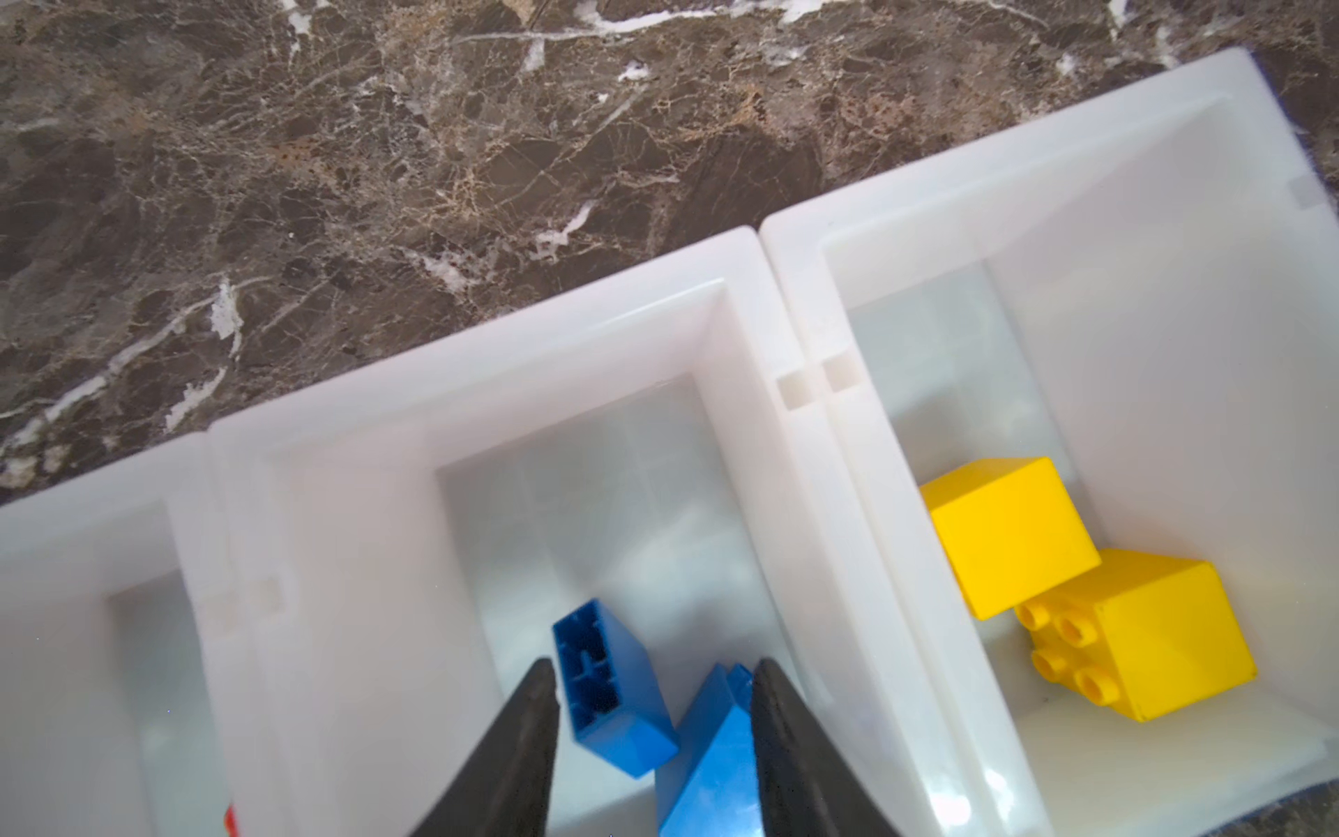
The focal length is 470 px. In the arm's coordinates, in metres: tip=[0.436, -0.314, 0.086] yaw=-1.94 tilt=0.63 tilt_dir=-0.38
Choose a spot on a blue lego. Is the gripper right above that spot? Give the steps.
Blue lego: pixel (616, 704)
Where the gripper would land: (646, 608)
Gap right in the picture ~ -0.009 m
Gap up in the picture ~ -0.018 m
Picture right, in the arm's axes = (cos(yaw), sin(yaw)) = (cos(-1.94), sin(-1.94)) = (-0.361, -0.933)
Picture up, in the arm's axes = (-sin(yaw), cos(yaw)) = (0.933, -0.361)
Move = gap right * picture right + gap up * picture up = -0.009 * (-0.361, -0.933) + (-0.018) * (0.933, -0.361) = (-0.014, 0.015) m
Goal = tip + move = (0.436, -0.314) + (-0.014, 0.015) = (0.422, -0.299) m
Distance to move = sqrt((-0.014)**2 + 0.015**2) = 0.021 m
Lined up (within 0.02 m)? 0.021 >= 0.02, so no
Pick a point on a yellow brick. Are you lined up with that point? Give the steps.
Yellow brick: pixel (1137, 635)
Where the gripper would land: (646, 608)
Gap right in the picture ~ 0.140 m
Gap up in the picture ~ -0.002 m
Picture right, in the arm's axes = (cos(yaw), sin(yaw)) = (cos(-1.94), sin(-1.94)) = (-0.361, -0.933)
Picture up, in the arm's axes = (-sin(yaw), cos(yaw)) = (0.933, -0.361)
Move = gap right * picture right + gap up * picture up = 0.140 * (-0.361, -0.933) + (-0.002) * (0.933, -0.361) = (-0.052, -0.130) m
Goal = tip + move = (0.436, -0.314) + (-0.052, -0.130) = (0.384, -0.444) m
Distance to move = sqrt((-0.052)**2 + (-0.130)**2) = 0.140 m
Lined up (within 0.02 m)? 0.140 >= 0.02, so no
